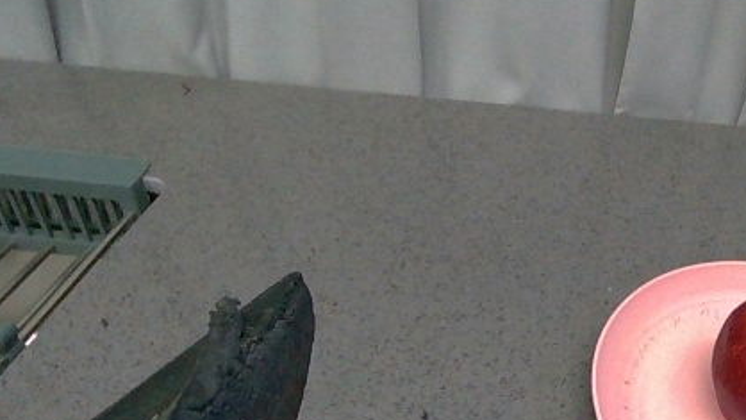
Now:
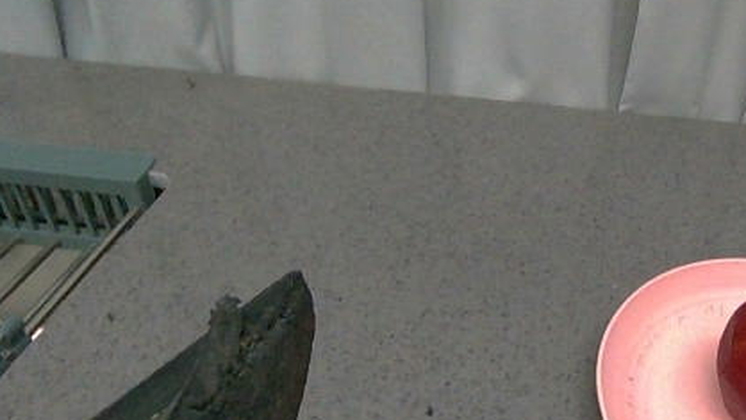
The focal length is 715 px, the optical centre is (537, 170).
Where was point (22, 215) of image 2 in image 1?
[16, 220]
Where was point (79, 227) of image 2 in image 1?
[74, 233]
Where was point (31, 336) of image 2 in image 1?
[24, 342]
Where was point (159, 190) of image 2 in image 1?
[154, 195]
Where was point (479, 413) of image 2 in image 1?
[474, 417]
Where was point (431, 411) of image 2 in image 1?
[426, 416]
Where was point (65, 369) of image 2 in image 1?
[58, 375]
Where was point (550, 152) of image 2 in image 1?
[546, 156]
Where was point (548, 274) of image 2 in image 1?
[544, 277]
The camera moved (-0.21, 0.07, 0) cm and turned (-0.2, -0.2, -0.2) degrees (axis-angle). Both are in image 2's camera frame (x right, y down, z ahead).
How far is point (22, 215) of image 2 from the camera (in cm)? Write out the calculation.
Match in image 1: (16, 220)
Lens distortion: small
Without the rotation = (16, 220) rotated by (0.2, 0.2, 0.2) degrees = (20, 216)
Shift in x = 20 − 22 = -2 px, too small to triangulate
Estimated depth ≈ 61.8 cm
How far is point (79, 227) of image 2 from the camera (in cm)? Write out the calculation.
Match in image 1: (74, 233)
Lens distortion: small
Without the rotation = (74, 233) rotated by (0.2, 0.2, 0.2) degrees = (77, 229)
Shift in x = 77 − 79 = -2 px, too small to triangulate
Estimated depth ≈ 61.6 cm
